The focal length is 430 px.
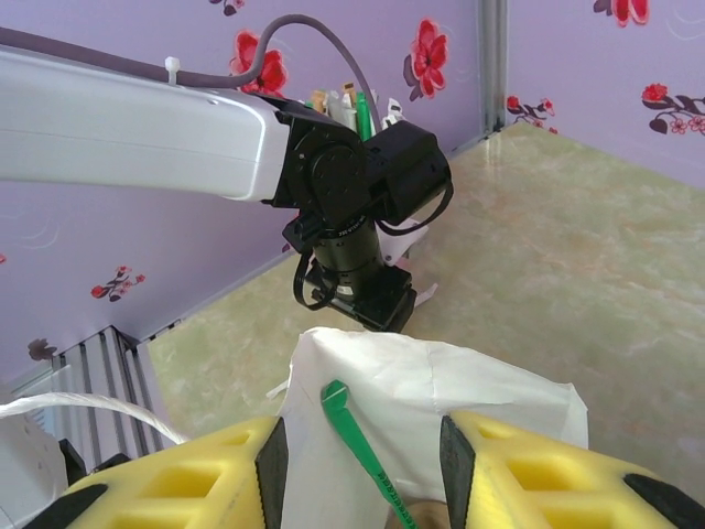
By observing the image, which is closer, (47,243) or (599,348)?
(599,348)

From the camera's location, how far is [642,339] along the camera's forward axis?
431 mm

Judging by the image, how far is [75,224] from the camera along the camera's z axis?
20.97 inches

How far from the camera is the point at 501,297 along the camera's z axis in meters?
0.51

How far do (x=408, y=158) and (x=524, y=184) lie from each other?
0.37m

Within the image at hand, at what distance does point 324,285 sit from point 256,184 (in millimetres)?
169

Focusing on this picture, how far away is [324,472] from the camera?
0.22 m

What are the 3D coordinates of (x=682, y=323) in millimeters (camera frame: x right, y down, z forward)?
(334, 59, 433)

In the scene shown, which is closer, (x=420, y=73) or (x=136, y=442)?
(x=136, y=442)

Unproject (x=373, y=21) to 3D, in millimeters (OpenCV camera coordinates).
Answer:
(26, -339, 592)

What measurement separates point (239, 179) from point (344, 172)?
7.0 cm

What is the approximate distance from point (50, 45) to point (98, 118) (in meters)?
0.04

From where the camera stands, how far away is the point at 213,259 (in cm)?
66.2

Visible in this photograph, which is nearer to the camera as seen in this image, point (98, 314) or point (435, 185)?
point (435, 185)

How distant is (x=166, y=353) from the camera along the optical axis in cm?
57.1

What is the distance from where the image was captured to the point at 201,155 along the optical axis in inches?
8.99

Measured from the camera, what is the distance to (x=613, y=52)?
55.3 centimetres
